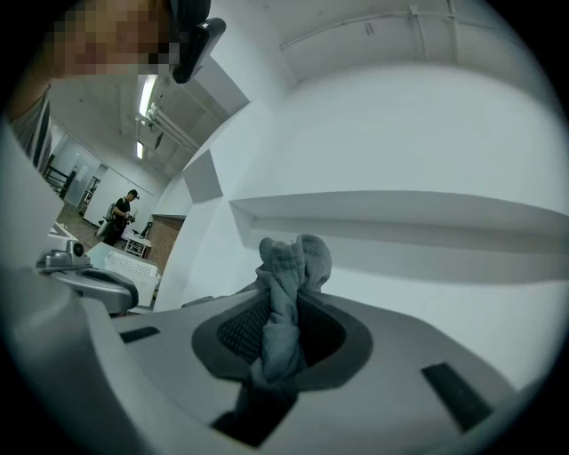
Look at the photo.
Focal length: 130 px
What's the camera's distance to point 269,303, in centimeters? 9.4 cm, roughly.
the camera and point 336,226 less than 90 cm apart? Yes
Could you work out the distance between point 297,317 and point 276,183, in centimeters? Around 36.2 cm.
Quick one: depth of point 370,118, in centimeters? That's 31.1 cm.
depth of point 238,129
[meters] Its depth is about 0.514 m.
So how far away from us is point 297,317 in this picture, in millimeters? Maybe 91 mm.
